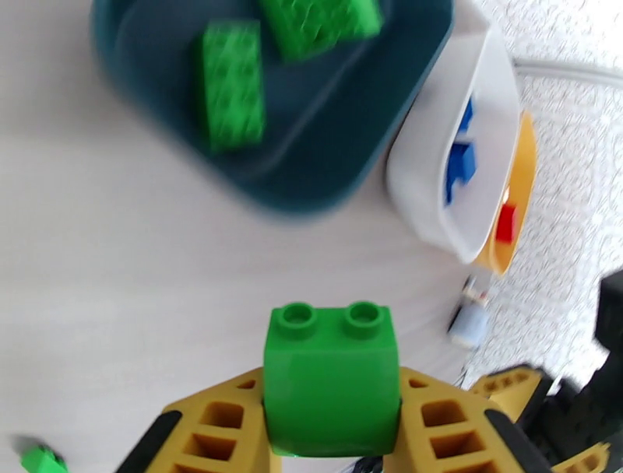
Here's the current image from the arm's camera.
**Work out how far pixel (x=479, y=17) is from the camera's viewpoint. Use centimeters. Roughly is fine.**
39cm.

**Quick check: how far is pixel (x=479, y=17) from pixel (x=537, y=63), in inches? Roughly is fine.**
~9in

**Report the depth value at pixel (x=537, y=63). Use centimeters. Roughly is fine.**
Depth: 51cm.

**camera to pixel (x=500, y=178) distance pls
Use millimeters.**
It's about 352mm away.

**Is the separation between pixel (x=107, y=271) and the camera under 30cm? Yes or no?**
yes

